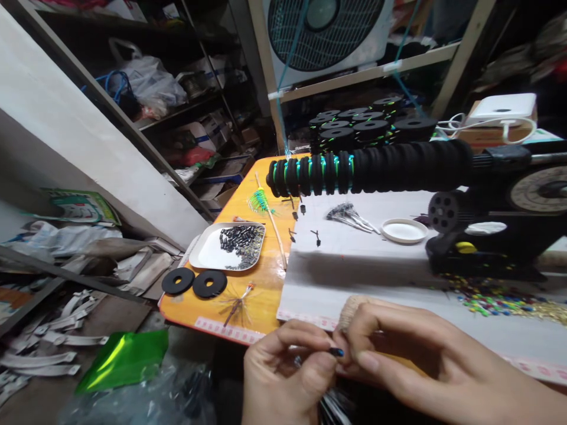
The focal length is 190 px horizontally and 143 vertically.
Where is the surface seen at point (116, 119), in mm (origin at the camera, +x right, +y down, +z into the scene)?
(-630, -471, 602)

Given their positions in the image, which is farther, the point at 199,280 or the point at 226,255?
the point at 226,255

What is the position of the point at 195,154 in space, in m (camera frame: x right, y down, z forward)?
(-0.553, -0.489, 1.104)

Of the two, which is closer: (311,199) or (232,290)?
(232,290)

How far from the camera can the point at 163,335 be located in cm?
73.7

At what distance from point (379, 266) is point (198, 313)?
271 millimetres

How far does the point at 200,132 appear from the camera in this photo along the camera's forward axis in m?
1.13

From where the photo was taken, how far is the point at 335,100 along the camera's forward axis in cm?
86.1

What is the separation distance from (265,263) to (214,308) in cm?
11.6

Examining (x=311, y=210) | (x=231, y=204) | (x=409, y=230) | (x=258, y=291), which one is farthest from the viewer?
(x=231, y=204)

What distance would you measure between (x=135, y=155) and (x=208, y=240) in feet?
2.14

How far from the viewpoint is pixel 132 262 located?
72.7 cm

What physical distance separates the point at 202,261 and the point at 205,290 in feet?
0.24

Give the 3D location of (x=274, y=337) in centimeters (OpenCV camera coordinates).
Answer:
(-0.8, 14.7, 17.1)

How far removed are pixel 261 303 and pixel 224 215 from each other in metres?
0.26

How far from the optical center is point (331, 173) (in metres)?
0.24

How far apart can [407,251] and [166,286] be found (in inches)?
14.86

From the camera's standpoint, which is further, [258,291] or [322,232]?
[322,232]

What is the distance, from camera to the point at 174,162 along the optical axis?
103.3 cm

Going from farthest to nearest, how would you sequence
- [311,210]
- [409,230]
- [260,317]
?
[311,210]
[409,230]
[260,317]

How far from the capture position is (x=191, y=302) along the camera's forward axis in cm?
27.8

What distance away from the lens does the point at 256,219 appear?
0.42 m

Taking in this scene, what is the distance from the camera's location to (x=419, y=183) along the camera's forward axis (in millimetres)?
224
